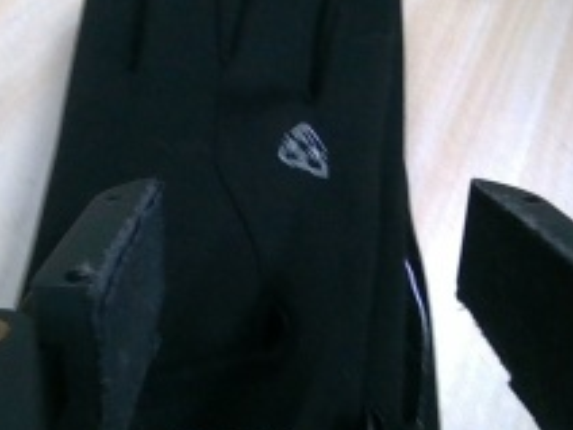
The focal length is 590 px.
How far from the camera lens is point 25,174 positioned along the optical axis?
0.553ft

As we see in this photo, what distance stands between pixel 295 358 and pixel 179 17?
0.098 meters

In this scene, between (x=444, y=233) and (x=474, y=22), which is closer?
(x=444, y=233)

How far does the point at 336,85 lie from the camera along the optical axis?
167mm

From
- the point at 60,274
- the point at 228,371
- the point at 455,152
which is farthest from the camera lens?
the point at 455,152

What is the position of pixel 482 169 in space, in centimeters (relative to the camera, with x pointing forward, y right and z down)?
(20.3, 6.7, -1.6)

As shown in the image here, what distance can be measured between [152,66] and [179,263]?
5.8 cm

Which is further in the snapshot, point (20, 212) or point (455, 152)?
point (455, 152)

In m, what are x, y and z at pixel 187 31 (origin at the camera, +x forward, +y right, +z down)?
(0.161, -0.028, -0.052)

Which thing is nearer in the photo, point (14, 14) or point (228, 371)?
point (228, 371)

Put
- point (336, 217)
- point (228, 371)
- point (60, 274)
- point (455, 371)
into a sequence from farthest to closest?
point (455, 371) → point (336, 217) → point (228, 371) → point (60, 274)

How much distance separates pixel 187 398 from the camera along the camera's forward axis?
0.125m

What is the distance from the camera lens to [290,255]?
0.143m

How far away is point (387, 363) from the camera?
0.493ft

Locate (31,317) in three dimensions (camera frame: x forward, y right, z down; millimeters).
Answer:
(70, -31, 12)

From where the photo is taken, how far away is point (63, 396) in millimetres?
71

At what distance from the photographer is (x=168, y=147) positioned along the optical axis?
14.5 cm

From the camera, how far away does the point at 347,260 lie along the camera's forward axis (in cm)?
15.0

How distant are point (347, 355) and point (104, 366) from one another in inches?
3.11

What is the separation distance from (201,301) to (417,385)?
0.224ft

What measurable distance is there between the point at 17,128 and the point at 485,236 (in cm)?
14.0

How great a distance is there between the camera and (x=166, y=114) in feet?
0.488

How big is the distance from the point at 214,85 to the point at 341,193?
0.045 m
